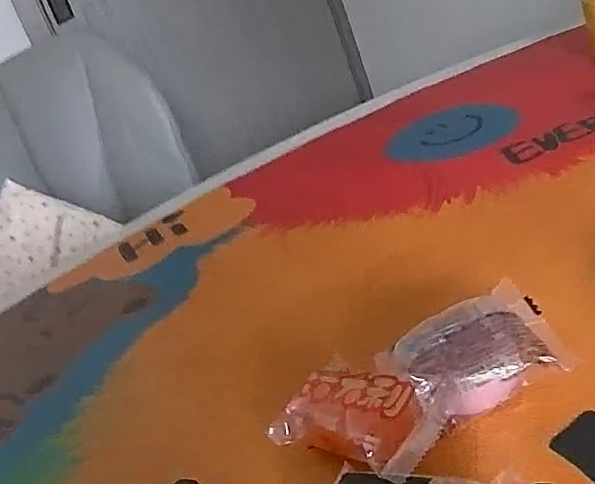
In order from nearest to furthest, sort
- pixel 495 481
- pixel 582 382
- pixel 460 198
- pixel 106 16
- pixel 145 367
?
pixel 495 481, pixel 582 382, pixel 145 367, pixel 460 198, pixel 106 16

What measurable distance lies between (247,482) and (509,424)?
95 millimetres

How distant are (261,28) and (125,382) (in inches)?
68.21

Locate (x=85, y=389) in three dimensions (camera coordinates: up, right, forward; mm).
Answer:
(-73, -110, 327)

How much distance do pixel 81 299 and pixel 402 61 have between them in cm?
150.5

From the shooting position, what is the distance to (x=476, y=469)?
196mm

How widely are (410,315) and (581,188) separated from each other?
4.75 inches

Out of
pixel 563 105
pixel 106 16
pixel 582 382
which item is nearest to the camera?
pixel 582 382

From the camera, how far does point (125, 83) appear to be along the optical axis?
0.976m

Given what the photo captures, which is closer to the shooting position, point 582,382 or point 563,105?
point 582,382

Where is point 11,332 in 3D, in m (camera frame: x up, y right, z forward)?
(-0.057, -0.201, 0.434)

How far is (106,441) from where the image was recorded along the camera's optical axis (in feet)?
0.927

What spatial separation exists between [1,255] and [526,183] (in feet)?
2.712

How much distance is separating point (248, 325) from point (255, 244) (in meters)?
0.086

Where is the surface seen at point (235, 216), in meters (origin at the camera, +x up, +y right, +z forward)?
(0.018, -0.041, 0.445)

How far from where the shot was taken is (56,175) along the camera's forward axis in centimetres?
102.9

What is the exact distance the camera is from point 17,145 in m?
1.010

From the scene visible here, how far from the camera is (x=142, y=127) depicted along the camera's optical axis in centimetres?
98.4

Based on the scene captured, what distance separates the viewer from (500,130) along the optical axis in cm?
41.8

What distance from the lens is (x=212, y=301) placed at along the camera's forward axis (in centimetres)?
35.4

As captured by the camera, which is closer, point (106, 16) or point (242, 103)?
point (106, 16)

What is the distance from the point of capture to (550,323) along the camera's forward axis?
24.3cm

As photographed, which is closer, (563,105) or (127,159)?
(563,105)
